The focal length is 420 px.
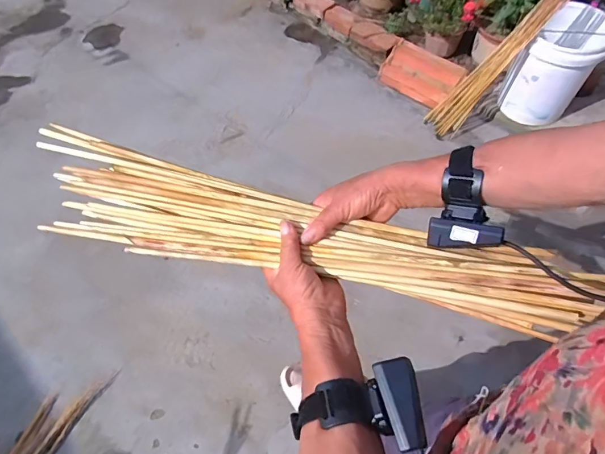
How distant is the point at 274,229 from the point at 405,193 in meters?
0.15

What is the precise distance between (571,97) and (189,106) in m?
1.58

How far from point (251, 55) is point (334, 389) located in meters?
2.15

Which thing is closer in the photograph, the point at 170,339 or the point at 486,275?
the point at 486,275

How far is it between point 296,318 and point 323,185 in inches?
53.28

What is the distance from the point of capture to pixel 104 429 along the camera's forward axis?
1.16m

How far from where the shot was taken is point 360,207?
44.4 centimetres

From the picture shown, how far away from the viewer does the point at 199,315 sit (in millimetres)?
1371

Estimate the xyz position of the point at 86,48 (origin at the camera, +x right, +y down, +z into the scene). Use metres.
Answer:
(-1.172, -0.967, 2.224)

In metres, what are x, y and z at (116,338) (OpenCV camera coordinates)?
(-0.615, 0.368, 1.360)

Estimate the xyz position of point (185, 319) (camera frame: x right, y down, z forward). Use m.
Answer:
(-0.390, 0.306, 1.370)

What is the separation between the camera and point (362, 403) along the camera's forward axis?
0.34 meters

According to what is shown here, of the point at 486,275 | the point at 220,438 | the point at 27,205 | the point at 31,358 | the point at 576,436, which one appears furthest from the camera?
the point at 27,205

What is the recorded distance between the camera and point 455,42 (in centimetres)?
199.2

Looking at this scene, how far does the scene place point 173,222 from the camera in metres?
0.47

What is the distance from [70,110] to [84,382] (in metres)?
1.32

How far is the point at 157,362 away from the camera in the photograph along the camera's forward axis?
50.77 inches

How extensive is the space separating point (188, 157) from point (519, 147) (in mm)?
1682

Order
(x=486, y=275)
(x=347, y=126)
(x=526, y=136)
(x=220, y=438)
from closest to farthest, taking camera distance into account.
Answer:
(x=526, y=136) → (x=486, y=275) → (x=220, y=438) → (x=347, y=126)

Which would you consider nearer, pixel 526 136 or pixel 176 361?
pixel 526 136

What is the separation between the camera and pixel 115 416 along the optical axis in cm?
118.3

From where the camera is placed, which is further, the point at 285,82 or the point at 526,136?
the point at 285,82

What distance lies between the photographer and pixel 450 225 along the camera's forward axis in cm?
42.4
